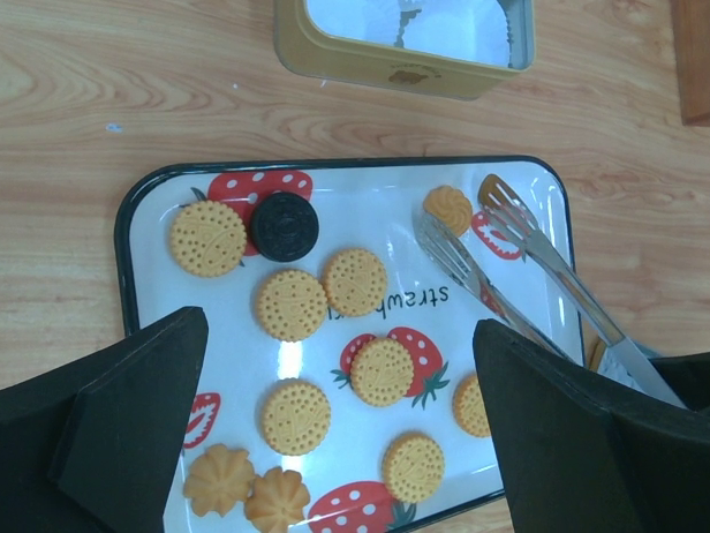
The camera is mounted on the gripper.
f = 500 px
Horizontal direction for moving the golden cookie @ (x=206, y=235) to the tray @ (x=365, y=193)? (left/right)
Right

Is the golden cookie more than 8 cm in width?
No

